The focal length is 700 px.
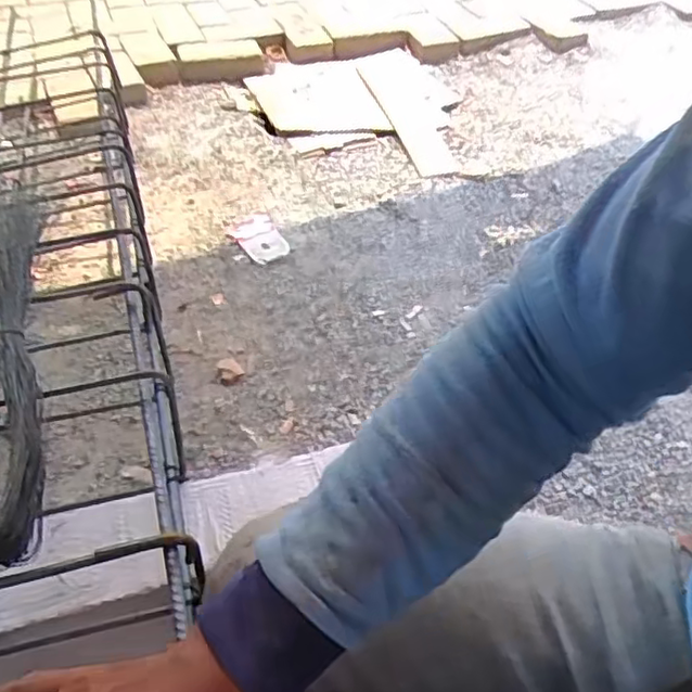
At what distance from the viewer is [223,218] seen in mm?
1314

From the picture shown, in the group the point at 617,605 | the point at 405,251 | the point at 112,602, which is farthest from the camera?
the point at 405,251

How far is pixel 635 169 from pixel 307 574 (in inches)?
8.64

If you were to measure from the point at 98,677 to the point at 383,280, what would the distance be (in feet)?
3.01

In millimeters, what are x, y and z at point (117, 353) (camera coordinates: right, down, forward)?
(-343, 11, 1042)

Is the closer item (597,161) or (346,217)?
(346,217)

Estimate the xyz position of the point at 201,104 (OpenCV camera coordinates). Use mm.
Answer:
(-342, -570, 1659)

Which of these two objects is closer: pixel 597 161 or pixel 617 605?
pixel 617 605

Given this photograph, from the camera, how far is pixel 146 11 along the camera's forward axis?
202.3cm

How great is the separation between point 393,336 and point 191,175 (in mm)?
621

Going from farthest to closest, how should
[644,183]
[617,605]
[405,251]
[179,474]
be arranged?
[405,251] > [179,474] > [617,605] > [644,183]

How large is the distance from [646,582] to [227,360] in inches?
28.27

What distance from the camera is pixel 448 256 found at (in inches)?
49.07

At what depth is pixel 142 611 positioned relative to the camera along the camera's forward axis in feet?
1.85

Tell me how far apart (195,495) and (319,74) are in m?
1.43

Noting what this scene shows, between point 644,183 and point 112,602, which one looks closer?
point 644,183

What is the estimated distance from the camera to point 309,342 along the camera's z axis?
1.09m

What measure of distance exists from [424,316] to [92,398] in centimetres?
52.0

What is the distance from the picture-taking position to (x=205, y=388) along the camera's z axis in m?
1.00

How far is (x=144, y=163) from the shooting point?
4.847 feet

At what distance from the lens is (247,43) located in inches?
74.71

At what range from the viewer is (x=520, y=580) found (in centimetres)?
45.5

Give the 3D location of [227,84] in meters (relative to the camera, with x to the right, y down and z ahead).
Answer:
(-0.296, -0.651, 1.751)
